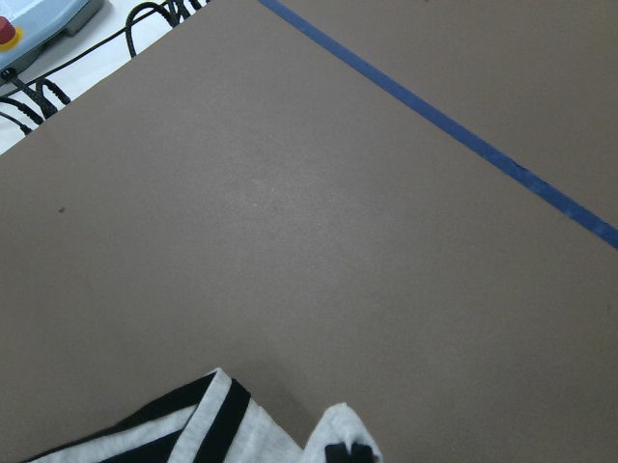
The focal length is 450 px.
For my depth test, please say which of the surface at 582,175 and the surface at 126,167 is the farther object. surface at 126,167
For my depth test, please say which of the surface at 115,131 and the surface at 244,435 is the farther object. surface at 115,131
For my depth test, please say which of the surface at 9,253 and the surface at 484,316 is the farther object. surface at 9,253
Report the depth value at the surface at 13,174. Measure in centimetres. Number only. 31.6
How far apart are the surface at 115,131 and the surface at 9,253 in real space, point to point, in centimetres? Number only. 10.7
